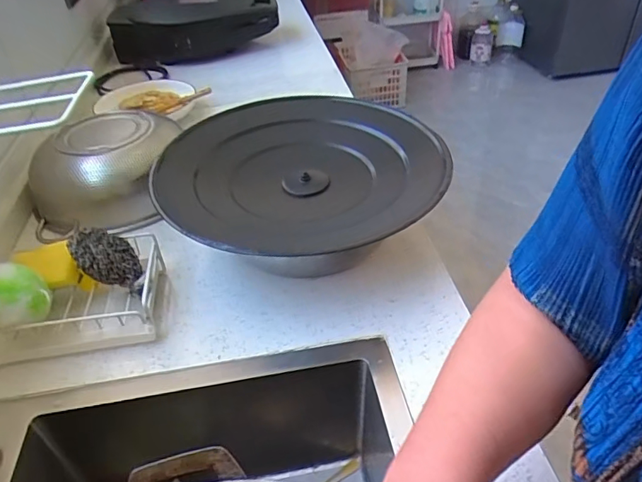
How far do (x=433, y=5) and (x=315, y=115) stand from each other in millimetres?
2173

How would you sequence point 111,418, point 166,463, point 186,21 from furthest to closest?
point 186,21 > point 111,418 > point 166,463

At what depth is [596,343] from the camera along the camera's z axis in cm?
30.8

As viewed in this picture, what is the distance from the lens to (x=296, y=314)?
0.572 meters

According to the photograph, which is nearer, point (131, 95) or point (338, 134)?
point (338, 134)

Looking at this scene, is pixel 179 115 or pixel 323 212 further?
pixel 179 115

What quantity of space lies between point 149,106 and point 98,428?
0.724 m

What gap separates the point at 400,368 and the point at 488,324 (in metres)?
0.182

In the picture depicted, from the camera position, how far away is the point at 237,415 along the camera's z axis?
2.074ft

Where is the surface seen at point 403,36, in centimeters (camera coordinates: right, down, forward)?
(42.8, -106.2, 255.1)

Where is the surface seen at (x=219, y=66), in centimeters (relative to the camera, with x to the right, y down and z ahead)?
(-25.9, -44.3, 124.6)

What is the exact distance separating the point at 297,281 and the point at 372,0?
2.324 m

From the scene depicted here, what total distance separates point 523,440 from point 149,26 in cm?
120.6

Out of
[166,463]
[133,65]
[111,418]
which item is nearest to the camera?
[166,463]

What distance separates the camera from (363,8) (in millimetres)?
2560

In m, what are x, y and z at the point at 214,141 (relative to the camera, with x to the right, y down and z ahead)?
(-0.149, -0.139, 0.684)

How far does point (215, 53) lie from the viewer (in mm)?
1293

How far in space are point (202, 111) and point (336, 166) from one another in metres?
0.503

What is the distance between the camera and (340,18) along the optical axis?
102.64 inches

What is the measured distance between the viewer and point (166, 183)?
55.3 cm

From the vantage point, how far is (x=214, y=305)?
597 mm

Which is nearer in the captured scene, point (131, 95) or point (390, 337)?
point (390, 337)

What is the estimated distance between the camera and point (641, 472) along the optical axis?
0.237 metres
